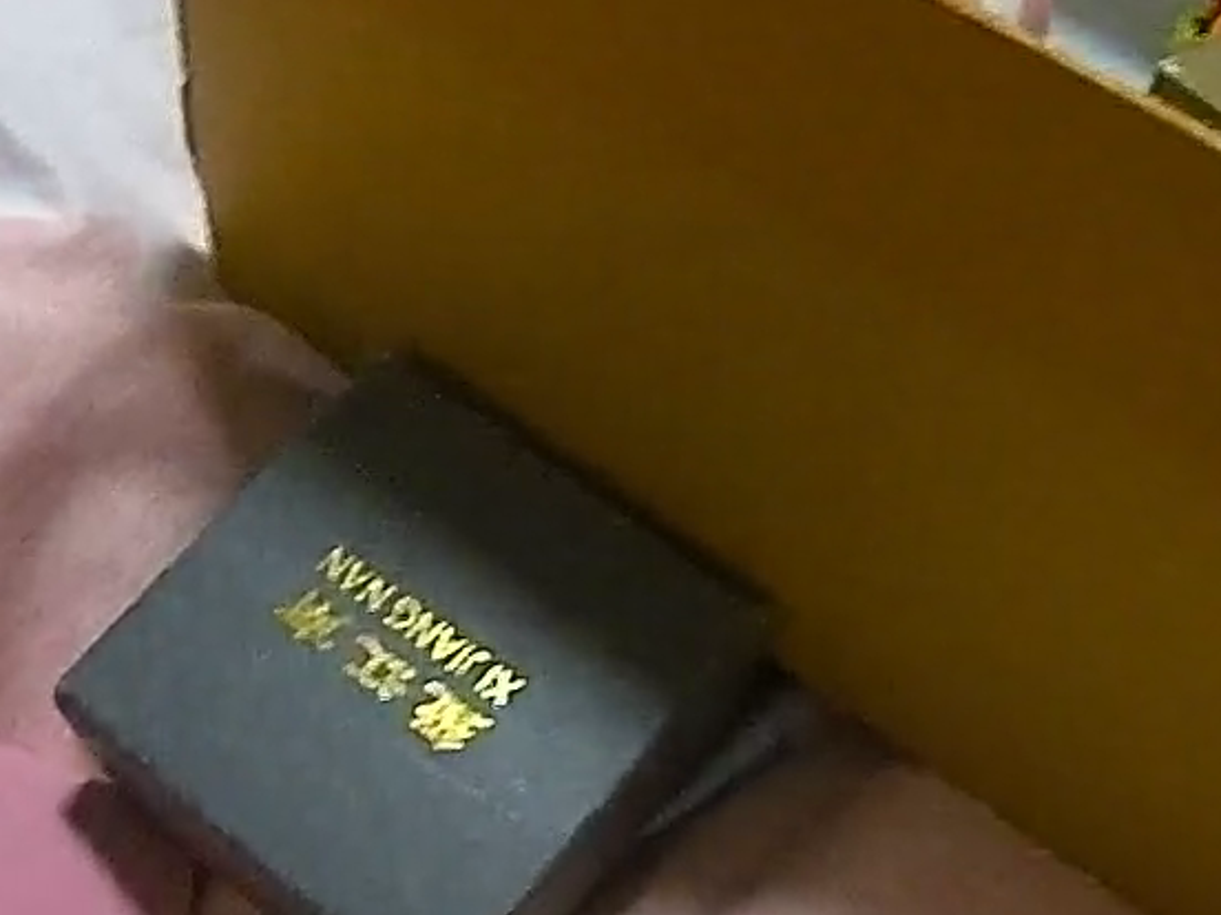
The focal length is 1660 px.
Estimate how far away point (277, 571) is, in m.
0.23
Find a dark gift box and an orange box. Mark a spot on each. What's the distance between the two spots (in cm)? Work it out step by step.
Dark gift box: at (408, 708), depth: about 22.3 cm
Orange box: at (1071, 421), depth: about 18.5 cm
Gap in the image plane: about 9.2 cm
Depth gap = 22.3 - 18.5 = 3.8 cm
Straight-line distance = sqrt(gap in the image plane^2 + depth gap^2) = sqrt(9.2^2 + 3.8^2) = 10.0 cm
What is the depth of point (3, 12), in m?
0.26
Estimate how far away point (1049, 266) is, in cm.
17.1
